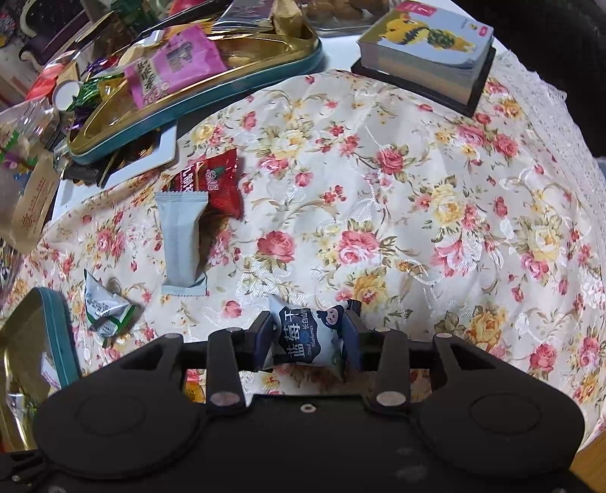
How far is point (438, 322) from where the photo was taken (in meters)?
0.174

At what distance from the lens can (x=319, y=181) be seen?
8.48 inches

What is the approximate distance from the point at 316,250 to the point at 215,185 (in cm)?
9.2

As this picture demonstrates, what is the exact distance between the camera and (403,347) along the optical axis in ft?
0.265

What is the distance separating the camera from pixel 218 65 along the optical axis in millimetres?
226

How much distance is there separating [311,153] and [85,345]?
0.308 meters

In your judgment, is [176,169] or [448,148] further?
[176,169]

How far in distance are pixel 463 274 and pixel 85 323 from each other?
14.32 inches

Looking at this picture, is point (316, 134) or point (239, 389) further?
point (316, 134)

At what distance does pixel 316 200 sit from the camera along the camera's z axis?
21.3 centimetres

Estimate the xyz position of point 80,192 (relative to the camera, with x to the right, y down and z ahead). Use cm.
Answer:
(-31.4, -7.7, 28.6)

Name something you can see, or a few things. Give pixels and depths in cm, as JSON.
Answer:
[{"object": "blueberry packet", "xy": [307, 334], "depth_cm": 13.3}]

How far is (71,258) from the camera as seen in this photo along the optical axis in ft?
0.849

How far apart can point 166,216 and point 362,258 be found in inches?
5.76

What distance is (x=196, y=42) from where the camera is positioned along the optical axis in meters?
0.217

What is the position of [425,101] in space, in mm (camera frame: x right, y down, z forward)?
(109, -140, 226)

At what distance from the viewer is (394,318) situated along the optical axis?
0.559ft

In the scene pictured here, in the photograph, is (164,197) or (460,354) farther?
(164,197)
